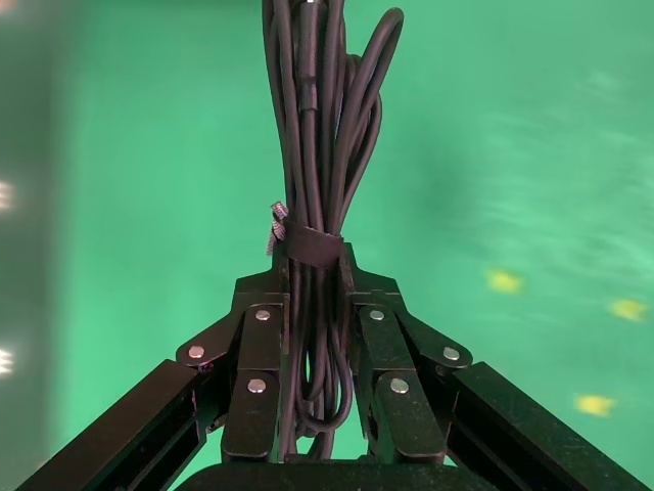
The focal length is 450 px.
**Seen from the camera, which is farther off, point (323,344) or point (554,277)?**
Point (554,277).

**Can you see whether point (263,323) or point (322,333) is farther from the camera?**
Point (322,333).

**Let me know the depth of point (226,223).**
30.7 centimeters.

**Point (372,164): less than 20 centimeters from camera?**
No.

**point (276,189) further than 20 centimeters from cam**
Yes.

